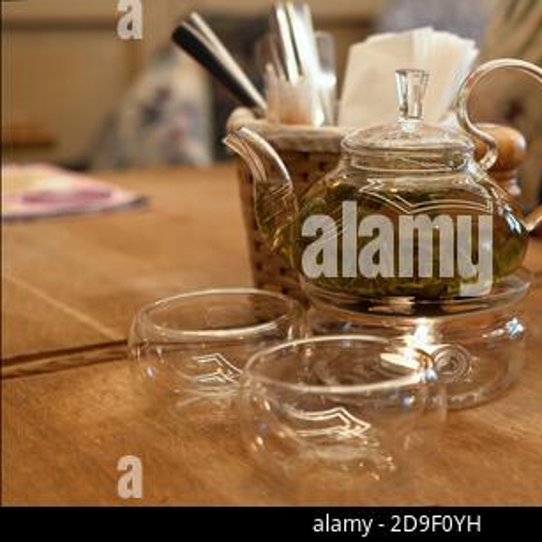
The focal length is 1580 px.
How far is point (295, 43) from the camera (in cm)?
105.0
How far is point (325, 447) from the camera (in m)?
0.79
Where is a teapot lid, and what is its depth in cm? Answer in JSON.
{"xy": [410, 129], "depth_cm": 88.3}
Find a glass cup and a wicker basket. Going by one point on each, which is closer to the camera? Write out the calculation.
Glass cup: pixel (341, 408), depth ≈ 78.0 cm
Wicker basket: pixel (318, 163), depth ≈ 98.5 cm
Compare the depths: 78.0 < 98.5
Answer: glass cup
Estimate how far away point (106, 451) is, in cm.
84.1
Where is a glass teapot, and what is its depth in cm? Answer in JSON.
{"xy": [405, 203], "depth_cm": 86.3}
